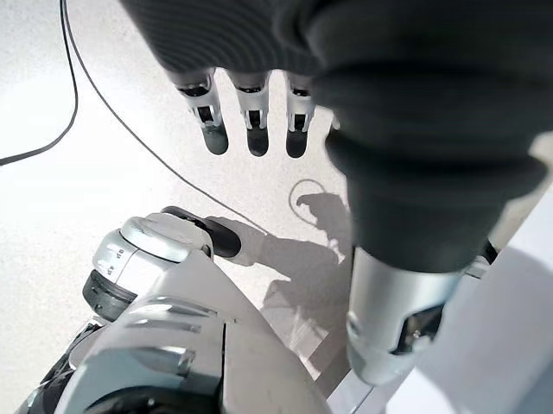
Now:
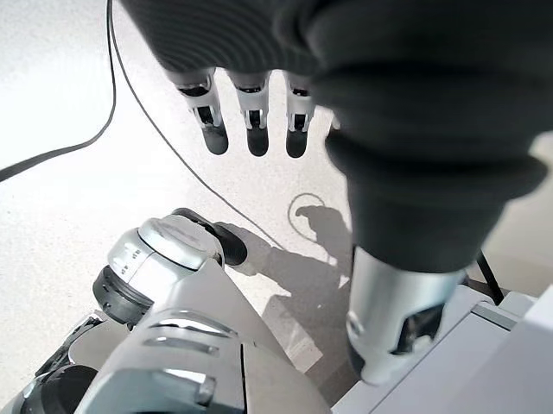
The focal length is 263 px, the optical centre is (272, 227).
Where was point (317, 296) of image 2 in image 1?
[316, 277]
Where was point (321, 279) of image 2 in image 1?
[321, 260]
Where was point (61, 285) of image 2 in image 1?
[60, 298]
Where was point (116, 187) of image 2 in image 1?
[99, 193]
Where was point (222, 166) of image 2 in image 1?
[204, 159]
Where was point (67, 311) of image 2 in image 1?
[70, 322]
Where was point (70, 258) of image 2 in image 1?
[64, 269]
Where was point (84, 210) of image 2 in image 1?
[71, 220]
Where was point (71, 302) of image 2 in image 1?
[72, 312]
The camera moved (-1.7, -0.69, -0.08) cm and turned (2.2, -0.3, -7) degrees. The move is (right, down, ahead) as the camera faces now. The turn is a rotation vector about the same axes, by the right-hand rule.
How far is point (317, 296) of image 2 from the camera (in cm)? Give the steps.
Same point in image 1: (316, 277)
Lens distortion: small
With the camera's turn undone = (316, 277) rotated by (-2.2, 0.3, 7) degrees = (311, 293)
Parallax in x = 311 - 317 = -6 px, too small to triangulate
Depth ≈ 69.4 cm
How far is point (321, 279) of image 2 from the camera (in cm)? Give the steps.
Same point in image 1: (321, 260)
Lens distortion: small
With the camera's turn undone = (321, 260) rotated by (-2.2, 0.3, 7) degrees = (318, 276)
Parallax in x = 318 - 321 = -3 px, too small to triangulate
Depth ≈ 69.1 cm
